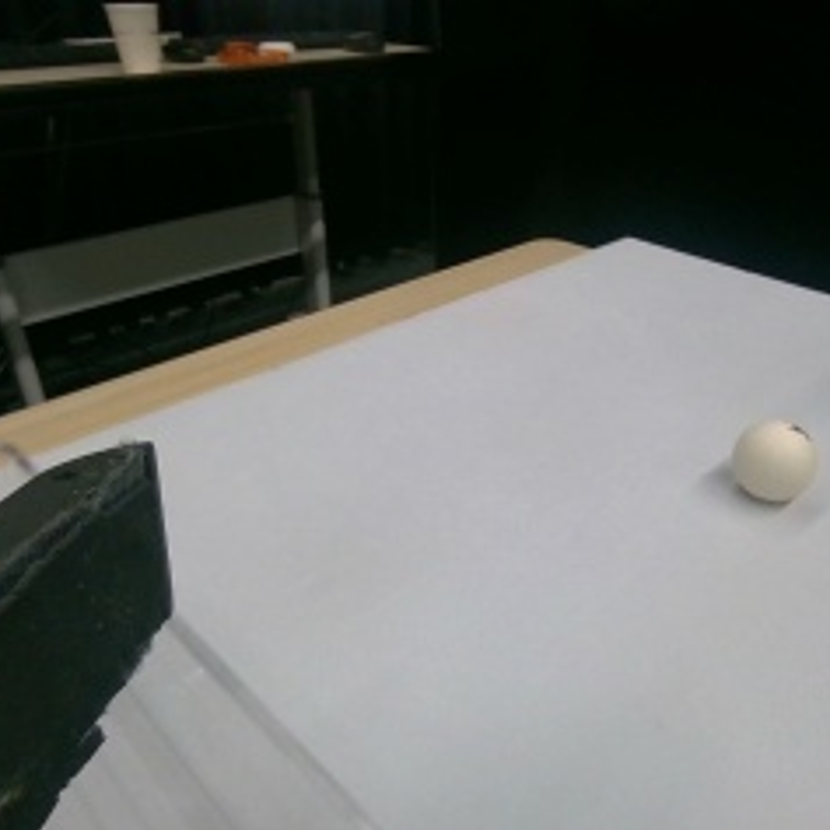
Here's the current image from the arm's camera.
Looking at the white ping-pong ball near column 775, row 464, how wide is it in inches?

1.5 inches

